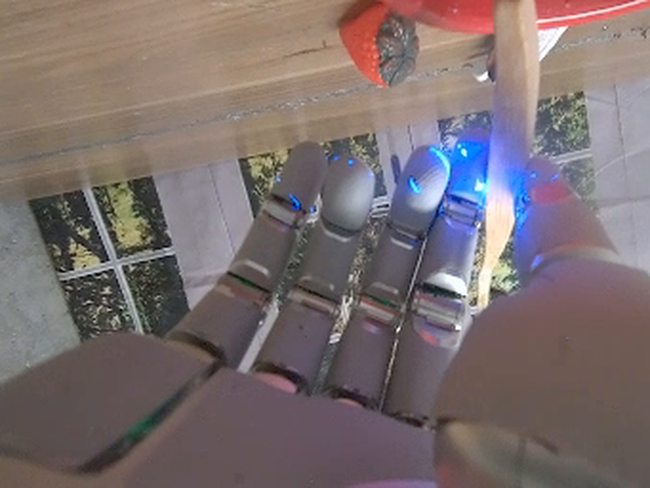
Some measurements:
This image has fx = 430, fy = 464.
Length of the straight line joining the point at (336, 98) and the point at (92, 119) in inches?
8.4 in
Length of the straight line joining the point at (136, 52) and the point at (380, 132) in inches?
17.6 in
Length of the straight line joining the point at (281, 98) and the point at (311, 56) in inches?
4.0 in
Distance of the point at (136, 52) from the lens in inches?
11.9 in
